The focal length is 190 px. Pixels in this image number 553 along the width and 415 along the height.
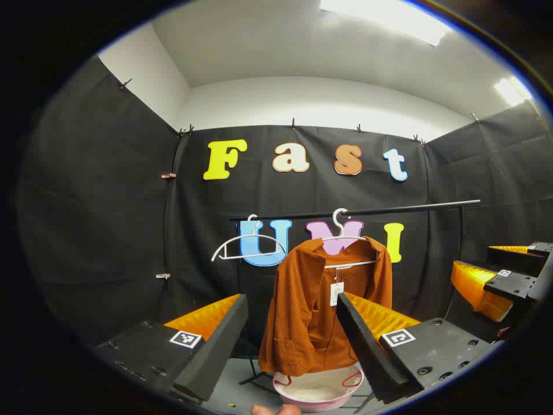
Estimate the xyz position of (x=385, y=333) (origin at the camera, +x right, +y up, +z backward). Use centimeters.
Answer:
(6.0, -8.1, -6.7)

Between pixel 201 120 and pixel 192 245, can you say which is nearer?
pixel 192 245

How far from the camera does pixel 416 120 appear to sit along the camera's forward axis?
1.39 meters

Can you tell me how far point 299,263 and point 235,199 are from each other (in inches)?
27.91

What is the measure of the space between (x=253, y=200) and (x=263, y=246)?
312mm

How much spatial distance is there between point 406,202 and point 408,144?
21.57 inches

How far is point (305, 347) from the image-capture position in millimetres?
447

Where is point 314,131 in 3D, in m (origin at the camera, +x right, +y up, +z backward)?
(0.256, 0.604, -1.160)

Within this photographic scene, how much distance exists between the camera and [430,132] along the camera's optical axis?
53.68 inches

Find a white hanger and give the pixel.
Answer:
(344, 236)

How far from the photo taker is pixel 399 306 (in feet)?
2.98

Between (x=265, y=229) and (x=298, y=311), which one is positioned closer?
(x=298, y=311)

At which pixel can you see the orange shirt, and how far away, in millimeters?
[326, 306], 517 millimeters

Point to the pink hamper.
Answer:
(319,392)

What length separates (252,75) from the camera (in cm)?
161.5

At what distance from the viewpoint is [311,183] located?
3.573 feet

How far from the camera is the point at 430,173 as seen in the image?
38.98 inches

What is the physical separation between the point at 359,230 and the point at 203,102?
202.4 cm

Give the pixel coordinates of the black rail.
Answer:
(384, 210)

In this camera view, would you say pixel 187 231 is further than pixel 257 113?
No

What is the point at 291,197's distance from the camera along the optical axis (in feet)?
3.55
